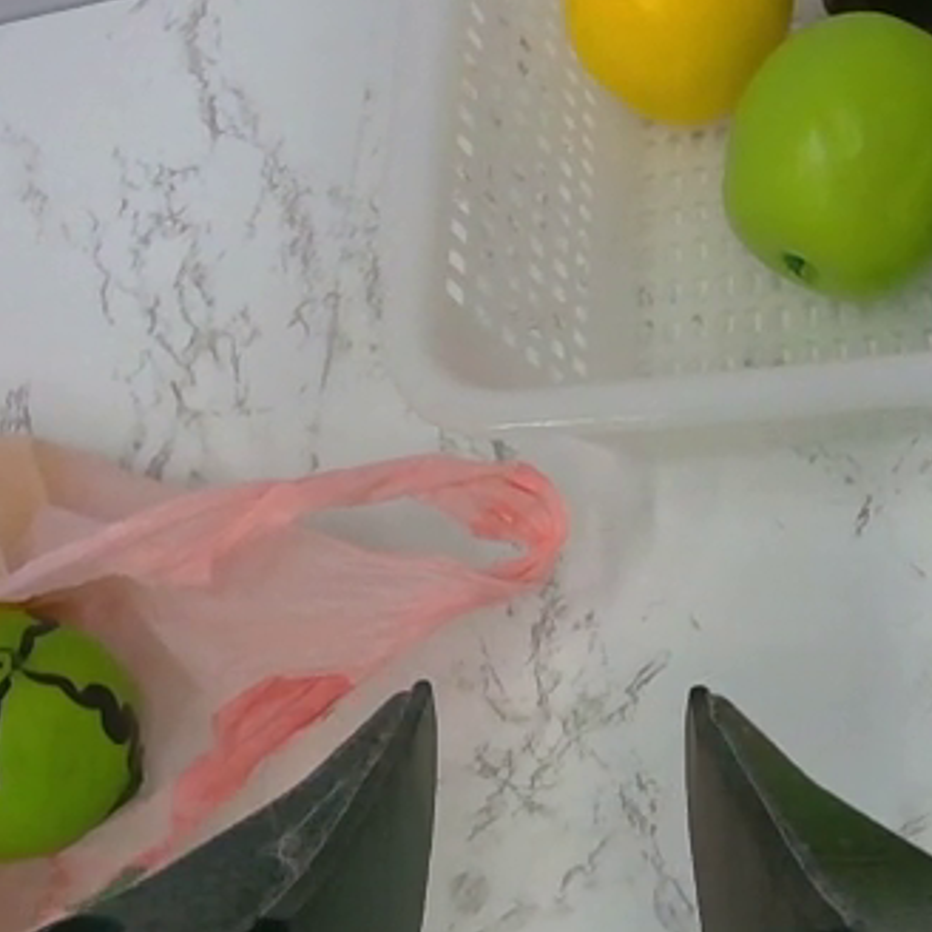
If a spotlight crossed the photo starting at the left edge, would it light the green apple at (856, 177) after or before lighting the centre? after
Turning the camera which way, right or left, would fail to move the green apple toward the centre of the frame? left
